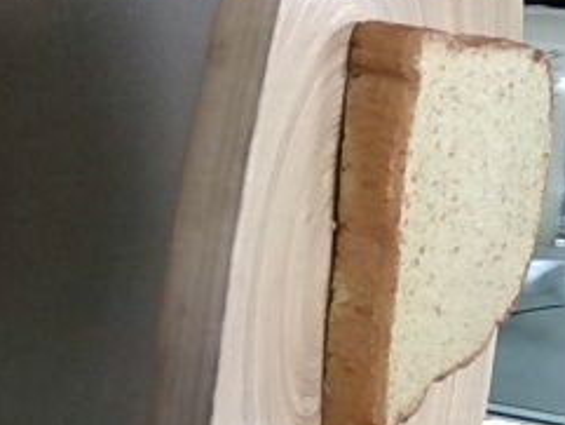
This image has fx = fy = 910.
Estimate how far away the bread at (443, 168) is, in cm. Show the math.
True size ≈ 9.2 cm
Endpoints: (423, 397), (455, 35)
Size in pixels = √((455 - 423)² + (397 - 35)²) = 363 px
Depth = focal length · true size / size in pixels = 910 · 9.2 / 363 = 23.1 cm
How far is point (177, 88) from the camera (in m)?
0.307
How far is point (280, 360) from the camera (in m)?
0.186
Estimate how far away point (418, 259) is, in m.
0.213
